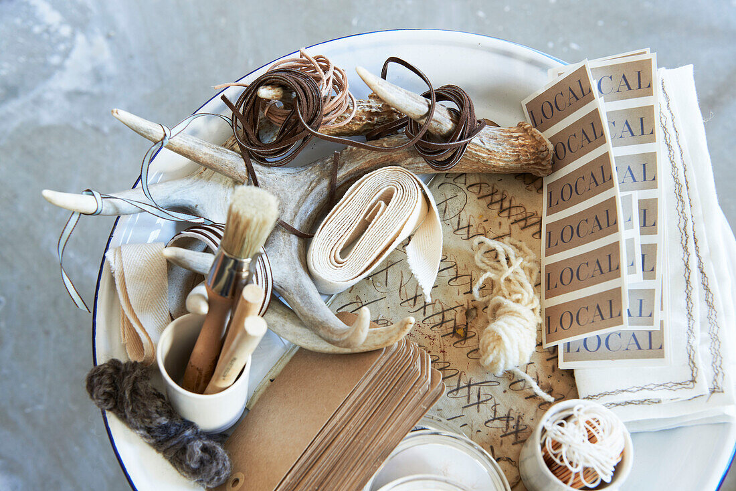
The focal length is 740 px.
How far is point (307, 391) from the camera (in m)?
0.530
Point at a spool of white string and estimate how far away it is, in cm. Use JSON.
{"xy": [508, 306], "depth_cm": 56.9}
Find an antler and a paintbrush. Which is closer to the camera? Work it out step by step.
Antler: at (313, 199), depth: about 57.5 cm
Paintbrush: at (230, 275), depth: about 43.5 cm
Depths: 43.5 < 57.5
Answer: paintbrush
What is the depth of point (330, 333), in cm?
52.0
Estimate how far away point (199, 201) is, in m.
0.557
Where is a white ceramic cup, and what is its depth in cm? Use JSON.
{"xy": [193, 402], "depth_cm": 48.1}
